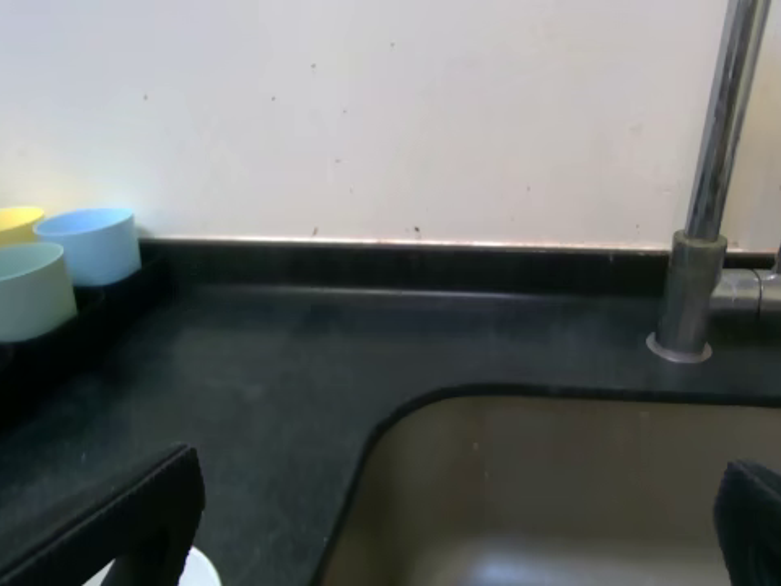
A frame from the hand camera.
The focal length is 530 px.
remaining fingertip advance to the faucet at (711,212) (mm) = 277
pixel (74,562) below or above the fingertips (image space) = below
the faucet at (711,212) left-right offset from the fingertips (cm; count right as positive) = 16.4
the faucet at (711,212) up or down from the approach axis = down
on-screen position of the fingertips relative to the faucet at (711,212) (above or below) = below
